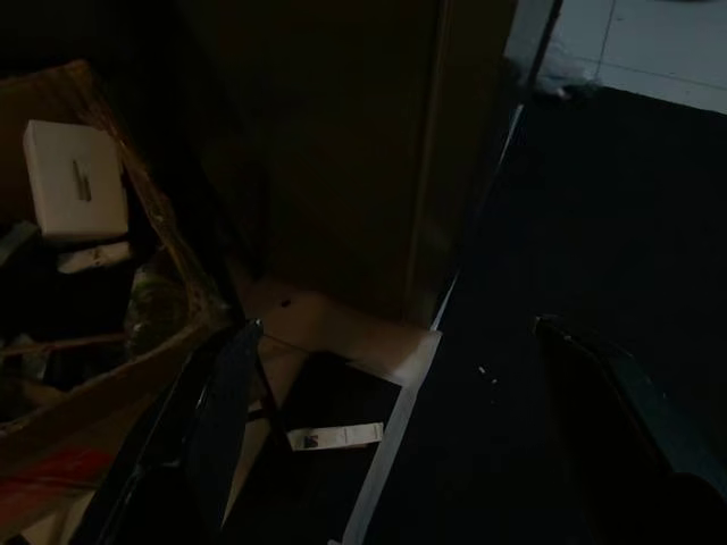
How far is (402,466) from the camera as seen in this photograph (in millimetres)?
741

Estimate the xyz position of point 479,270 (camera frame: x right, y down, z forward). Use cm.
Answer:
(23.2, 0.6, 92.9)

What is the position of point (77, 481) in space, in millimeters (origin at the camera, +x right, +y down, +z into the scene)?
(-202, 151, 321)

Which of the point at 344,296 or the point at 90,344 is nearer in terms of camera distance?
the point at 90,344

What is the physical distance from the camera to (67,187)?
0.41 m

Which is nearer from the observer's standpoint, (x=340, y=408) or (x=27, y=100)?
(x=27, y=100)

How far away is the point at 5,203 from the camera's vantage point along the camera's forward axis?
0.45 m

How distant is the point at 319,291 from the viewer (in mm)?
877

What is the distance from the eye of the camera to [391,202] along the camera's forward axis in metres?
0.59

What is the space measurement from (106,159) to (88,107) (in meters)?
0.05

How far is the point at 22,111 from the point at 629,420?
512 mm

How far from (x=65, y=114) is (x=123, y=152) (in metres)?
0.11

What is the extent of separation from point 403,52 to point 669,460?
40.8cm

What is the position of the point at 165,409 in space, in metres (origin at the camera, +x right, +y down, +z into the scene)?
(-0.033, 0.024, 0.076)

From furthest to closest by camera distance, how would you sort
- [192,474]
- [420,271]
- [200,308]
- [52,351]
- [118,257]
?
[420,271]
[118,257]
[52,351]
[200,308]
[192,474]

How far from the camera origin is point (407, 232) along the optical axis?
0.63 meters

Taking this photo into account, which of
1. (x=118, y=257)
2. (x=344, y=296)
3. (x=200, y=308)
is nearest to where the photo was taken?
(x=200, y=308)

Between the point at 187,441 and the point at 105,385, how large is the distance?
22.7 cm

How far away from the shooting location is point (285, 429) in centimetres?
77.0

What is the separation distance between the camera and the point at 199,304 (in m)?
0.29

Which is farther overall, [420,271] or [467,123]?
[420,271]

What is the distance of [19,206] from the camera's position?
45.6 centimetres

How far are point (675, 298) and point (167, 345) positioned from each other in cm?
96.2
